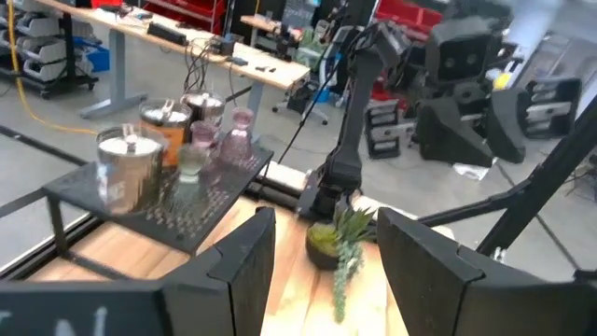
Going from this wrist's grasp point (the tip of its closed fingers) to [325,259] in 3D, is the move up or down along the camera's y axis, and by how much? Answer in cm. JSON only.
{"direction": "down", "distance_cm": 14.3}

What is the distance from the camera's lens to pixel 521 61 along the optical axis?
12.141 ft

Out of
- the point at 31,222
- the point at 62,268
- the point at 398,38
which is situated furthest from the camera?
the point at 31,222

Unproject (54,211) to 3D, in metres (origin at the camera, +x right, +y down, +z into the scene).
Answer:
(-0.341, 0.056, 0.414)

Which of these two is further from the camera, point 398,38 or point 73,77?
point 73,77

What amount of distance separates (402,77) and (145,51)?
447.8 cm

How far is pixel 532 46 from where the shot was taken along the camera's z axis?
4081 mm

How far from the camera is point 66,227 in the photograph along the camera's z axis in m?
0.478

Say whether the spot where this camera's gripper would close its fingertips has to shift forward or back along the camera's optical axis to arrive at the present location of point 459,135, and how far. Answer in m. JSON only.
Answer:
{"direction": "forward", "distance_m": 0.138}

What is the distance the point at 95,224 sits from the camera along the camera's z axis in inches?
20.38

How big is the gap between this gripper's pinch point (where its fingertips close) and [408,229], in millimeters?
32

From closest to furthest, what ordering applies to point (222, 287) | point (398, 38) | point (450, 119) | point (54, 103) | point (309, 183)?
point (222, 287) → point (450, 119) → point (398, 38) → point (309, 183) → point (54, 103)

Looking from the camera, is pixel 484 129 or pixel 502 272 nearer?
pixel 502 272

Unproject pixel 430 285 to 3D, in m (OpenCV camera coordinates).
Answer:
(0.031, 0.027, 0.071)

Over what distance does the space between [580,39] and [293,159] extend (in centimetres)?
440.0

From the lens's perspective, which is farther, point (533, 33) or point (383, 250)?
point (533, 33)

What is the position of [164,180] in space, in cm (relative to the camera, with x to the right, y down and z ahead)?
(-21.0, 1.5, 46.3)

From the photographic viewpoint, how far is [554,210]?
346.8 cm

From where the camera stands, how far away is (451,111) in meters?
0.265

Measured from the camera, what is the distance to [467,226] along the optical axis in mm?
2650

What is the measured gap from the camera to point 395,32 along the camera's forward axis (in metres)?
0.535

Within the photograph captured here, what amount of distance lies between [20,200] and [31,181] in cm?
16.2

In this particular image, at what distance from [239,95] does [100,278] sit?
3335mm

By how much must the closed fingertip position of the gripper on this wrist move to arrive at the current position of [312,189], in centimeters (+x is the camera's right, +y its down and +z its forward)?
(2.1, 2.8, 67.0)

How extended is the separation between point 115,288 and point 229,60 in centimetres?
212.3

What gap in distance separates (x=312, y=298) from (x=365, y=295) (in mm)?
108

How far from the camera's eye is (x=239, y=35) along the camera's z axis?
4.552 metres
